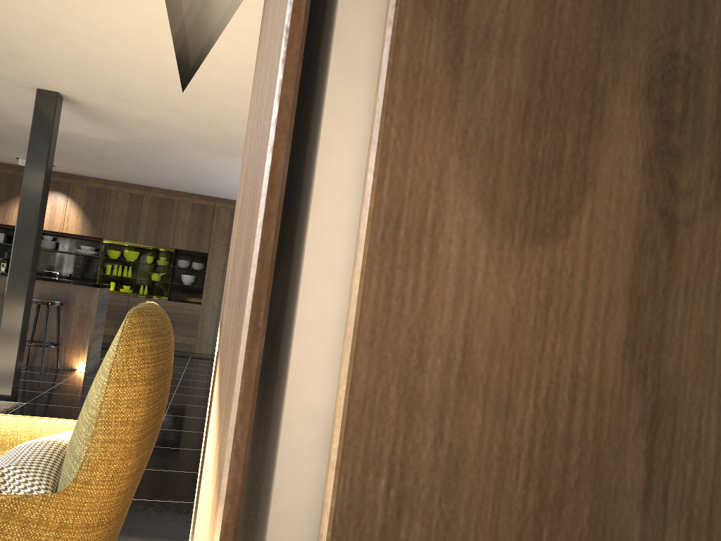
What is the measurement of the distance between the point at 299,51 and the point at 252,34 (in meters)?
3.65

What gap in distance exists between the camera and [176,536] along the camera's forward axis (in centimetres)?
289

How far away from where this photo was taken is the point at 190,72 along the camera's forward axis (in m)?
5.49

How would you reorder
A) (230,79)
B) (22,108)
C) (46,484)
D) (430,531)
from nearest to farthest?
1. (430,531)
2. (46,484)
3. (230,79)
4. (22,108)

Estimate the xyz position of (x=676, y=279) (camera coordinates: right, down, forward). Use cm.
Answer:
(22, 0, 43)

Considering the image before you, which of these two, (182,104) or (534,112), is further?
(182,104)

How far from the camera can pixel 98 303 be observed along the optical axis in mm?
7291

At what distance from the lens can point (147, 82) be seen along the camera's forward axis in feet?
16.1

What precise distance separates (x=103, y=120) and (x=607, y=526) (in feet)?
22.1

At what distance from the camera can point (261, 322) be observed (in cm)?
38

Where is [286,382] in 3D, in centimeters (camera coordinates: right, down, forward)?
(-5, 7, 40)

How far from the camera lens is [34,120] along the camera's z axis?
5.44m

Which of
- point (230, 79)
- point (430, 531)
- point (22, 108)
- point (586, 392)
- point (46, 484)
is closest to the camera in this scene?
point (430, 531)

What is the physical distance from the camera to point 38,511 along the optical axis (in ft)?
4.35

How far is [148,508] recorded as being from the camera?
3192 mm

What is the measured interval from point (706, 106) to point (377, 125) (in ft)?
0.79

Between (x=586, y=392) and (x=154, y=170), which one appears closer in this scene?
(x=586, y=392)

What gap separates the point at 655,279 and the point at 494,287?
0.39ft

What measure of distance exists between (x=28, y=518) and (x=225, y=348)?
861 mm

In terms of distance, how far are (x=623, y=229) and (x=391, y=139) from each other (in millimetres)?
170

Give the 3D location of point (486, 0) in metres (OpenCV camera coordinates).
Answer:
(0.08, -0.18, 0.40)

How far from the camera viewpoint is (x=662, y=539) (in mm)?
424

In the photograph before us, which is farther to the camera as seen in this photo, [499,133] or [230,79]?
[230,79]
